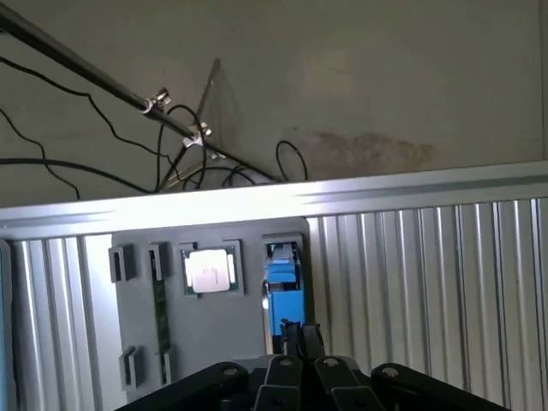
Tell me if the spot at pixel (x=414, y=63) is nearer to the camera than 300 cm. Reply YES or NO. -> YES
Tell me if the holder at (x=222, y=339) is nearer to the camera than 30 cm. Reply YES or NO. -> NO
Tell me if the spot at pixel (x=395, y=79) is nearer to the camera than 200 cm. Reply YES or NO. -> YES
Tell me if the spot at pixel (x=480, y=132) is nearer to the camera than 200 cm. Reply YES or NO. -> YES
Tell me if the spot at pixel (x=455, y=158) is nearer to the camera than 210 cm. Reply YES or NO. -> YES
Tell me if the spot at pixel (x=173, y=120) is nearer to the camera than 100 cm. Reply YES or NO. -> YES
